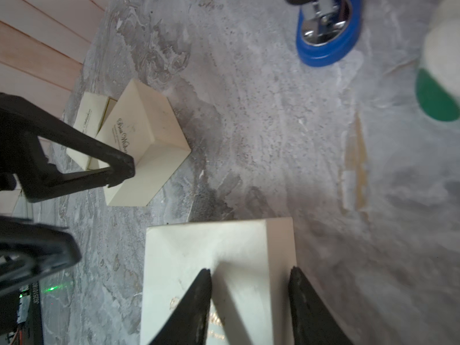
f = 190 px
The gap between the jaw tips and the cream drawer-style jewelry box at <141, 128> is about 5.4 in.
